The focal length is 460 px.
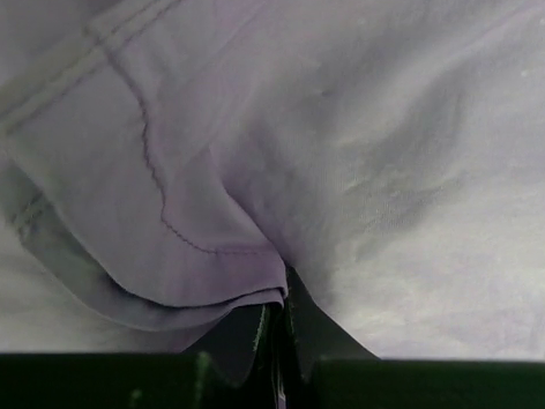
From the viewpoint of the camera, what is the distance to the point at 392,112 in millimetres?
132

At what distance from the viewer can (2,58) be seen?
11.0 cm

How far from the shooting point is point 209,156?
0.418 feet

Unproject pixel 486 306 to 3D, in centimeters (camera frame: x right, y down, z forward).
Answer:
(8.7, 4.2, 18.0)

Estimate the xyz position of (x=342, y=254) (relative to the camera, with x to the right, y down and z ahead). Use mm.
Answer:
(22, 16, 145)

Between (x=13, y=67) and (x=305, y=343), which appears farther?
(x=13, y=67)

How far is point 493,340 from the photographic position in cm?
19.0

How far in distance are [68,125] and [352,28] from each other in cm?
7.7

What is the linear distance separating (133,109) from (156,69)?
0.011 metres

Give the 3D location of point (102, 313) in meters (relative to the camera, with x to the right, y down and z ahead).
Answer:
(-0.051, 0.033, 0.136)

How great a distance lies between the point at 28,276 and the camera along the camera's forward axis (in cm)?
13.4

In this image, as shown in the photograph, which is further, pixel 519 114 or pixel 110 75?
pixel 519 114

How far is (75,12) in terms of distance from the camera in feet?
0.359

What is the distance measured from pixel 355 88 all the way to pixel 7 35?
87 millimetres

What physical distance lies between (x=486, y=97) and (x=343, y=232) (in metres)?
0.059

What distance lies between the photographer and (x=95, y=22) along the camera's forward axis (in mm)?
106

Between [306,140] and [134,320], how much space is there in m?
0.075

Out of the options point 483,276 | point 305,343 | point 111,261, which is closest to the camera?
point 305,343

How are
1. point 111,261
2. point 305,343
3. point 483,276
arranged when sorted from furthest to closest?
1. point 483,276
2. point 111,261
3. point 305,343

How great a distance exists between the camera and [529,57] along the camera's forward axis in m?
0.136

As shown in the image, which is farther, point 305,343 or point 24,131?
point 24,131

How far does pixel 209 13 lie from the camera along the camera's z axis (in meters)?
0.113

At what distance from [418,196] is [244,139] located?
58mm
